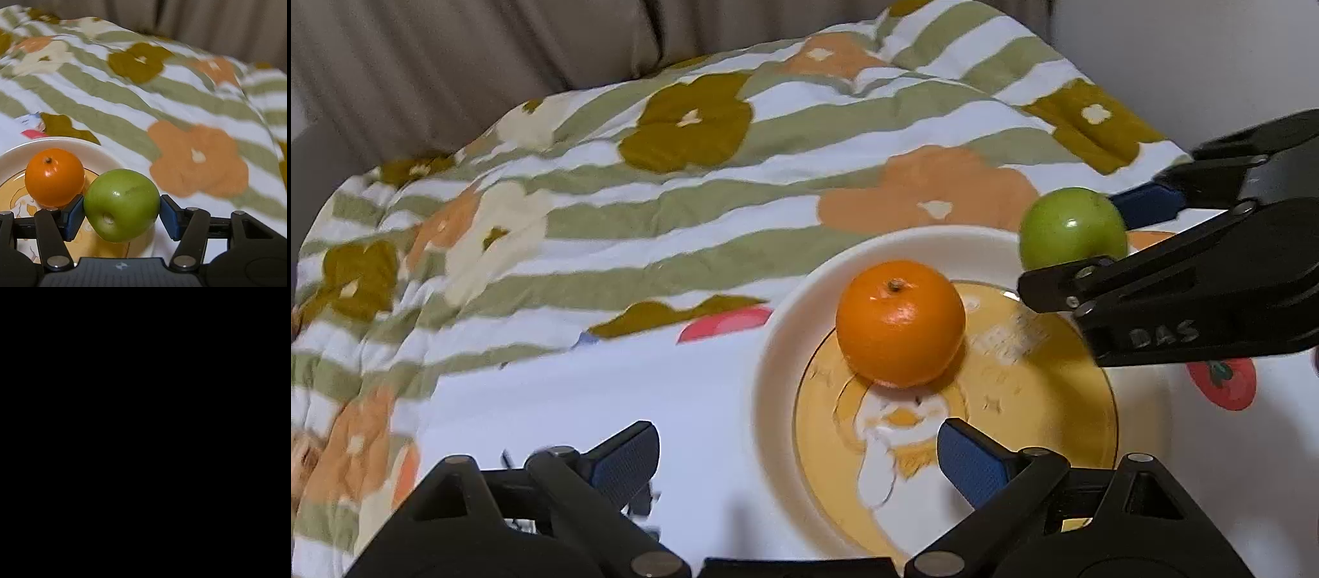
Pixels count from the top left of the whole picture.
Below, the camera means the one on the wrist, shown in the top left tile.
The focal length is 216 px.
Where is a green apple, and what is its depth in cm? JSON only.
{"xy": [122, 204], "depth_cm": 11.9}
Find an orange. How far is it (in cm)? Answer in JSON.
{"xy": [55, 181], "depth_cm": 19.2}
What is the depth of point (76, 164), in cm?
20.5
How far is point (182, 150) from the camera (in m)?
0.518
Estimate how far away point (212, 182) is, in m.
0.461
